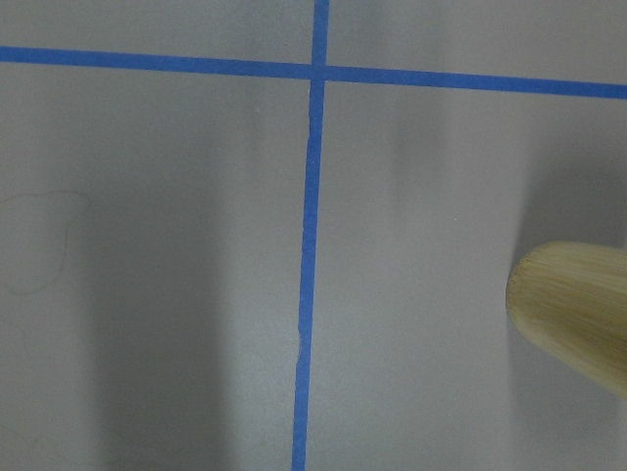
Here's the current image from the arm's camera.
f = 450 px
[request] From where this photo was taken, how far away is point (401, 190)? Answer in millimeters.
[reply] Approximately 323 millimeters.
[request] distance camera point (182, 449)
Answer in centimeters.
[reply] Depth: 33.0 centimeters.
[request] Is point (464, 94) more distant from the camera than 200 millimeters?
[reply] Yes.
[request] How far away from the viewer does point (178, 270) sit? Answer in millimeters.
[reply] The depth is 320 millimeters.
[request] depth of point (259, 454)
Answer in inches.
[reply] Looks like 13.1 inches.
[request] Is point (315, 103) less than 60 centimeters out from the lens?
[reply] Yes.
